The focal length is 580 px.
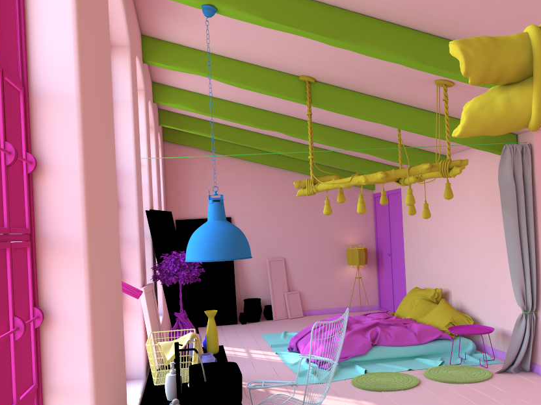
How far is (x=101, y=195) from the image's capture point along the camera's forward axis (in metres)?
2.75

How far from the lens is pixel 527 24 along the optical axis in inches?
168

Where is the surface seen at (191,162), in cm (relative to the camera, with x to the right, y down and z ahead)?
(-165, -83, 1216)

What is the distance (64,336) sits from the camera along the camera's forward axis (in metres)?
2.30

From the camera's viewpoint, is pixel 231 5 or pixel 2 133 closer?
pixel 2 133

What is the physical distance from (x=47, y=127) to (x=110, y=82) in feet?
3.55

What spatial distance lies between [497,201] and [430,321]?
210cm

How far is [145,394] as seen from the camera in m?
4.01

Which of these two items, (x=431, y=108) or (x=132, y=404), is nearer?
(x=132, y=404)

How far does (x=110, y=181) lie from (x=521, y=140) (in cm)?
557

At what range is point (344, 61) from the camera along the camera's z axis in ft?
19.3

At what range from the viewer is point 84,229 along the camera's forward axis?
2.34 metres

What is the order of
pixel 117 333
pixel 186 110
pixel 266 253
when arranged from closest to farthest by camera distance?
pixel 117 333 → pixel 186 110 → pixel 266 253

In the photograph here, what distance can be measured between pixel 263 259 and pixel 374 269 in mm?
2469

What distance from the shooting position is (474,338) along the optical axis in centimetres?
834

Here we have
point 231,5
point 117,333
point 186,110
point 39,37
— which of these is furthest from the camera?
point 186,110

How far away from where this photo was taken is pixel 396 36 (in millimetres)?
4763

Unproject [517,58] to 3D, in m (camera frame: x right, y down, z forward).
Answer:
(0.45, -0.27, 1.05)

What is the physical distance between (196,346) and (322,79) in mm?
3600

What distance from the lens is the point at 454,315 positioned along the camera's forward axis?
325 inches

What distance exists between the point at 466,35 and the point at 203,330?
8.14 metres

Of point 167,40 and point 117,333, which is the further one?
point 167,40

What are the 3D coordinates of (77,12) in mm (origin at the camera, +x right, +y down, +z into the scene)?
(-778, -765, 2385)
